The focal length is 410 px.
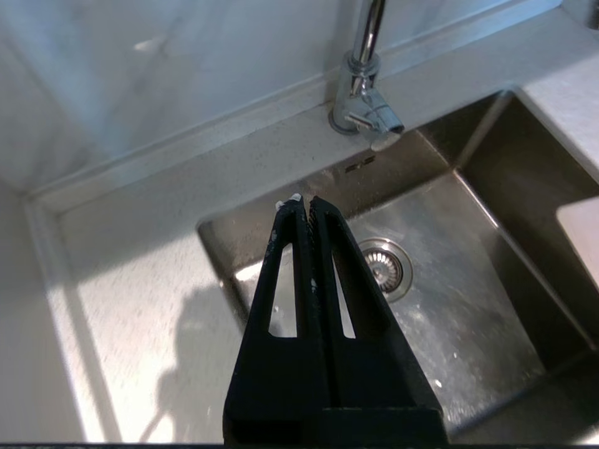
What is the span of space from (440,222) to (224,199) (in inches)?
16.78

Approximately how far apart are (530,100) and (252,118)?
1.300 ft

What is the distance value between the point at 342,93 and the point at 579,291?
477mm

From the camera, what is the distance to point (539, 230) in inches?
26.51

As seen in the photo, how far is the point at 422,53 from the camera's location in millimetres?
604

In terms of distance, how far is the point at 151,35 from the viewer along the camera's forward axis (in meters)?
0.371

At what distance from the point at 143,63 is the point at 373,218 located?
0.490 metres

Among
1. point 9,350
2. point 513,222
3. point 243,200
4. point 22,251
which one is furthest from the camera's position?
point 513,222

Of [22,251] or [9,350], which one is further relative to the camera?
[22,251]

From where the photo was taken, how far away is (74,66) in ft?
1.172

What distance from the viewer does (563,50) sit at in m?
0.634

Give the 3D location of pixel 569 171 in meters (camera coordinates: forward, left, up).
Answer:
(0.587, -0.370, 0.073)

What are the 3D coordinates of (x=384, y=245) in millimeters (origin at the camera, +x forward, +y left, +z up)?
(742, -148, -38)

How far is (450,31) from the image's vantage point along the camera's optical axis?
1.953 ft

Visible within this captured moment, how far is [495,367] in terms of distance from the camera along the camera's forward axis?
65.8 centimetres

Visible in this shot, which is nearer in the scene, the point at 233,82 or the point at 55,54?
the point at 55,54

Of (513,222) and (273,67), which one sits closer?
(273,67)

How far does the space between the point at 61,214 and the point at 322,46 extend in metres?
0.391

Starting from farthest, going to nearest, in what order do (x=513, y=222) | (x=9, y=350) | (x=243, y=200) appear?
(x=513, y=222) > (x=243, y=200) > (x=9, y=350)

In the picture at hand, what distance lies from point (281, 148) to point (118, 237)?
0.800ft

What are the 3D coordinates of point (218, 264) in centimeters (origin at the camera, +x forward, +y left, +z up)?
(49.9, 10.2, -5.0)

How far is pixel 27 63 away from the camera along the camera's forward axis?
333 mm

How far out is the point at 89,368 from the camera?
0.405 metres
